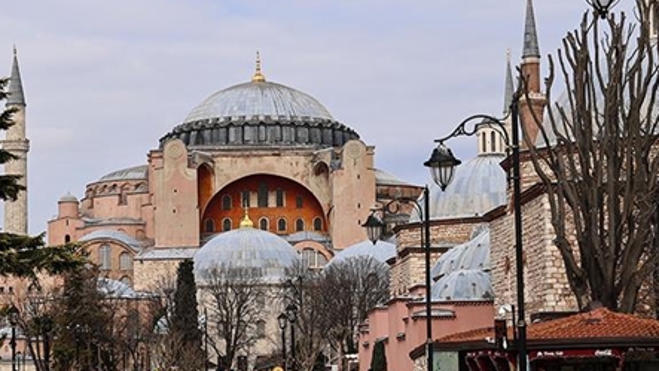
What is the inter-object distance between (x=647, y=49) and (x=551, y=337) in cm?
723

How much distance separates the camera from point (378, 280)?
261ft

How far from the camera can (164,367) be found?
49.4 metres

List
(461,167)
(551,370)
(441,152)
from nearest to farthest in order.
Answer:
(441,152)
(551,370)
(461,167)

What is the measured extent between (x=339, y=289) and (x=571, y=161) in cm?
4346

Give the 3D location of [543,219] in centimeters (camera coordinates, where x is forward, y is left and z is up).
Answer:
(4279, -571, -91)

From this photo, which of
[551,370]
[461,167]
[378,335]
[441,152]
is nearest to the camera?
[441,152]

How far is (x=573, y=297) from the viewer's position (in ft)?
138

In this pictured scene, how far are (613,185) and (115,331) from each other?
141ft

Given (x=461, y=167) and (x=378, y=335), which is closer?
(x=378, y=335)

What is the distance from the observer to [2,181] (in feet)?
101

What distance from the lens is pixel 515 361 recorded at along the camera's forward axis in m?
34.7

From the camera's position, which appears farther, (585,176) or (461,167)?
(461,167)

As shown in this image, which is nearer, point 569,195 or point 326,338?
point 569,195

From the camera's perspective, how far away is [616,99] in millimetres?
34839

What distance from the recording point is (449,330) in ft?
164

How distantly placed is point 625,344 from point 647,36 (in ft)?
25.1

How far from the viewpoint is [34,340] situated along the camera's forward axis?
64200 millimetres

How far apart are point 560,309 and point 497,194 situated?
24.1 meters

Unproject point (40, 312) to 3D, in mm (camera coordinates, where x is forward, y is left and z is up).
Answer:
(64886, 11926, -5238)

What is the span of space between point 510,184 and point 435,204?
27080mm

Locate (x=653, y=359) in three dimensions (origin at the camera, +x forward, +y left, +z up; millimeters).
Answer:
(32263, -6478, -3485)

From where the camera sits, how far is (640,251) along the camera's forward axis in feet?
115
